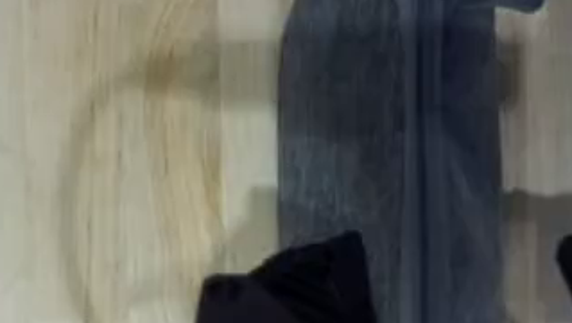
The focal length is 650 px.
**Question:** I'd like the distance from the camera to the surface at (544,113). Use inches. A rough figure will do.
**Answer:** 11

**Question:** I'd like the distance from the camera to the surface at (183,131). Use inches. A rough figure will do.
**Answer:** 12

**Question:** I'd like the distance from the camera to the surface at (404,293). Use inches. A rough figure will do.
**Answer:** 8

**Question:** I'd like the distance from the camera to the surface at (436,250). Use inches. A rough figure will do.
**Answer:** 8

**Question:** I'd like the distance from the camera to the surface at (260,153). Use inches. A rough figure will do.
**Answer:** 12

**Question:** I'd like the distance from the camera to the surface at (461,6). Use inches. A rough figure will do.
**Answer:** 9

